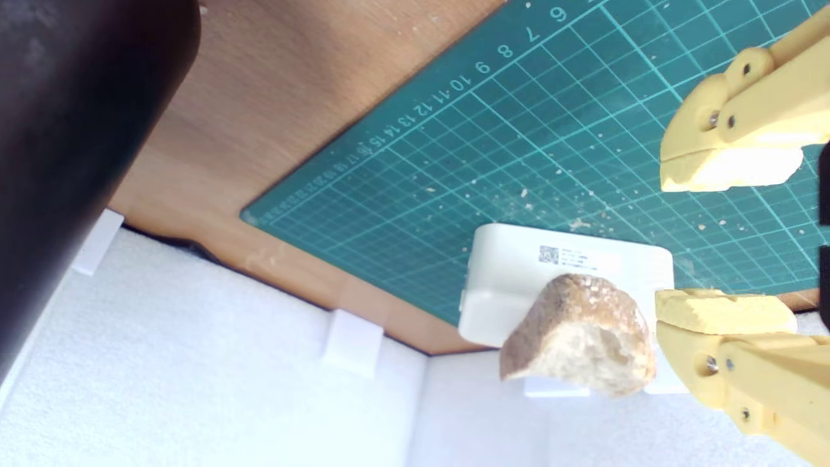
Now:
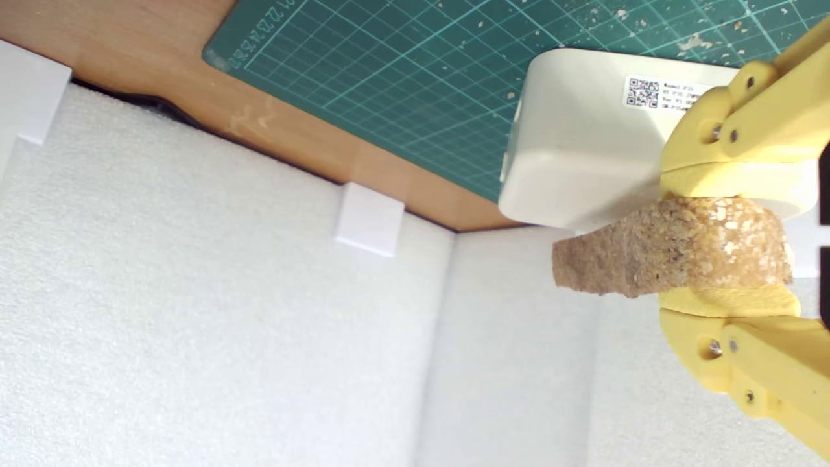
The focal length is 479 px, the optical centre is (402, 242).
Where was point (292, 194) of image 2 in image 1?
[288, 318]
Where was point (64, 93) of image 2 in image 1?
[115, 235]
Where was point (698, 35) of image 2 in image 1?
[580, 219]
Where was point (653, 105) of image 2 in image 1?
[556, 262]
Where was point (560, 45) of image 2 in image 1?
[494, 221]
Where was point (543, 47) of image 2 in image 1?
[482, 222]
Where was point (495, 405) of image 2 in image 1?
out of view
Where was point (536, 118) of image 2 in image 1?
[480, 268]
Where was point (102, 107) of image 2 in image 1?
[143, 246]
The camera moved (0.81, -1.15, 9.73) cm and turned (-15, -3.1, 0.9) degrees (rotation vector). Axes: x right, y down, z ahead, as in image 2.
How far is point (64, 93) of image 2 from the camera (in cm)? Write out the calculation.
Same point in image 1: (115, 235)
Lens distortion: small
With the camera's turn undone = (115, 235) rotated by (15, 3.1, -0.9) degrees = (138, 113)
Disparity in x = 138 - 64 = 74 px
Pixels from centre = 138 - 402 = -264 px
Depth = (focal length * move right - pixels from centre * move ahead) / disparity = (479 * 0.81 - (-264) * 9.73) / 74 = (387.99 - (-2568.72)) / 74 = 2956.71 / 74 = 40.0 cm
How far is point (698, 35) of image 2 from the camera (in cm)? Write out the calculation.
Same point in image 1: (580, 219)
Lens distortion: small
With the camera's turn undone = (580, 219) rotated by (15, 3.1, -0.9) degrees = (619, 83)
Disparity in x = 619 - 698 = -79 px
Pixels from centre = 619 - 402 = 217 px
Depth = (focal length * move right - pixels from centre * move ahead) / disparity = (479 * 0.81 - 217 * 9.73) / (-79) = (387.99 - 2111.41) / (-79) = -1723.42 / (-79) = 21.8 cm
